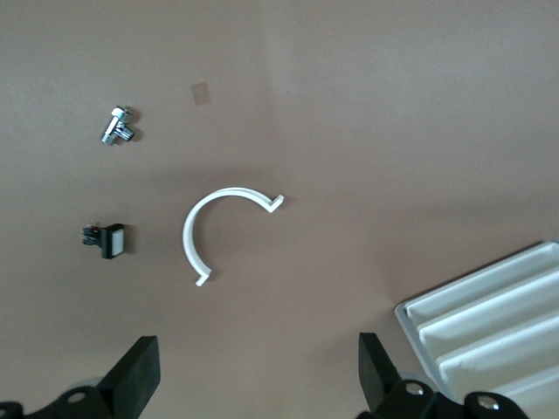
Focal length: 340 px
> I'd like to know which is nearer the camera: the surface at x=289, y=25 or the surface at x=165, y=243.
The surface at x=289, y=25 is nearer.
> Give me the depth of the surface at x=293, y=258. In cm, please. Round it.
Roughly 55 cm.
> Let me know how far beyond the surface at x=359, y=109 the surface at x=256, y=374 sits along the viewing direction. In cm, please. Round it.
Around 12 cm, I think.
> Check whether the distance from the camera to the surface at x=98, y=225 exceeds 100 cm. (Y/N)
N
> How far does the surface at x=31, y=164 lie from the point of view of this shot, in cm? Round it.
Estimated at 52 cm.
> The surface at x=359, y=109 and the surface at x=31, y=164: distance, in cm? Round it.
My estimate is 51 cm.
